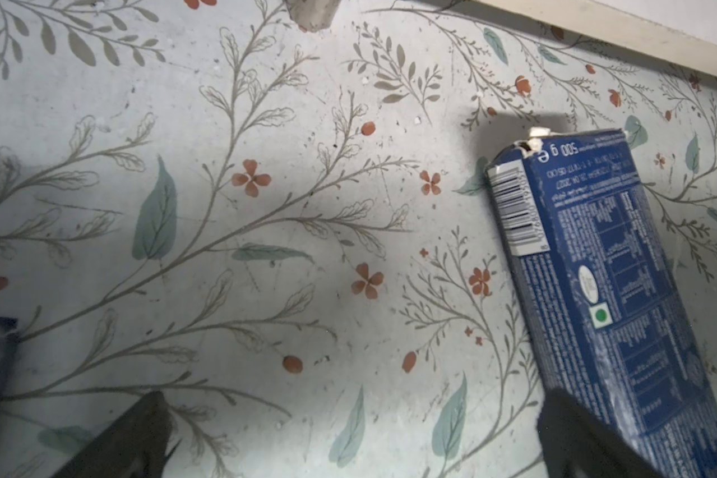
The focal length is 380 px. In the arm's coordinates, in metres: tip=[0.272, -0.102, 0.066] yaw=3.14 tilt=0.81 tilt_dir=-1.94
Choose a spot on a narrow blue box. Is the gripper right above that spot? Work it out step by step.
Narrow blue box: pixel (617, 353)
Spot straight below the gripper: (304, 375)
Offset right in the image ≈ 0.120 m
Offset up in the image ≈ 0.006 m
Image right, in the arm's axes = (cos(yaw), sin(yaw)) = (cos(3.14), sin(3.14)) = (-1.000, 0.002)
Image up, in the arm's axes = (-sin(yaw), cos(yaw)) = (-0.002, -1.000)
Move = offset right · image right + offset up · image up = 0.120 · (-1.000, 0.002) + 0.006 · (-0.002, -1.000) = (-0.120, -0.006) m
Target = tip + move = (0.272, -0.102) + (-0.120, -0.006) = (0.152, -0.108) m
Length of the move = √((-0.120)² + (-0.006)²) = 0.120 m
Lined up (within 0.02 m)? 0.120 ≥ 0.02, so no
